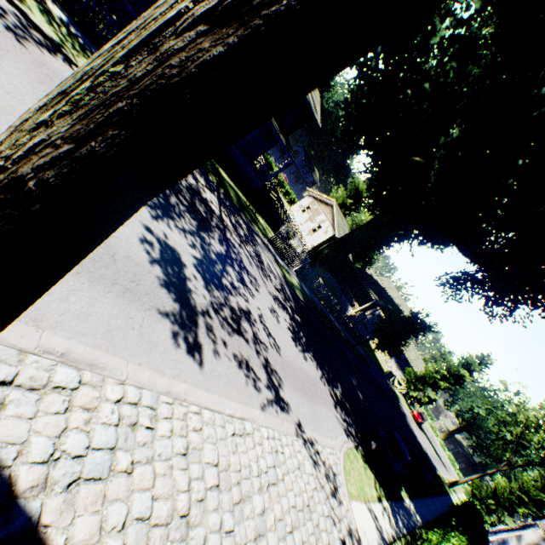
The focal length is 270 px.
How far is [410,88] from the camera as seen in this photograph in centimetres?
1310

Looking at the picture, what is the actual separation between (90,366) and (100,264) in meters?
2.05

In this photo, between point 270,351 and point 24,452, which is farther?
point 270,351

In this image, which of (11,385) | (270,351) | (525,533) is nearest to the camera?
(11,385)

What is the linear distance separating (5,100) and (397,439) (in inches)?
732

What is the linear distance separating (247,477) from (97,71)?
22.0 feet

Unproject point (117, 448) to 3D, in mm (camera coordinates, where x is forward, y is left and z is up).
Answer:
(3781, 2156, -2440)

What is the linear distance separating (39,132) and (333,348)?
2021 centimetres

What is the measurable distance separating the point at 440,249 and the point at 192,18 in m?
40.0

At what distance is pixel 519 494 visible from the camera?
42.2 metres

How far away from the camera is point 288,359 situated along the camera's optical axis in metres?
11.0

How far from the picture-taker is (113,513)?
132 inches

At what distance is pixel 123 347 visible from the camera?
15.5ft

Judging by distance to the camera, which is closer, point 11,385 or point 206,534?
point 11,385

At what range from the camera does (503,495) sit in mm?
42938

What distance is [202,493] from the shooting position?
4512 mm

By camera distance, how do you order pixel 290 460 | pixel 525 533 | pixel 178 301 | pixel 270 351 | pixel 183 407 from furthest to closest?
1. pixel 525 533
2. pixel 270 351
3. pixel 290 460
4. pixel 178 301
5. pixel 183 407

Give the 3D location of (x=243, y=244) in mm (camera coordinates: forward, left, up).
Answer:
(13961, 1462, 1418)

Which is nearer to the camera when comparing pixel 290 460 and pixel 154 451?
pixel 154 451

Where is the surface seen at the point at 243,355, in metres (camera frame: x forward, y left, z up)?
(8.12, 0.88, -2.47)

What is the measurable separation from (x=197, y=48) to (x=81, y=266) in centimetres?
493

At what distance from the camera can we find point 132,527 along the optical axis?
344cm

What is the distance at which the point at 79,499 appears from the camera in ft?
10.3
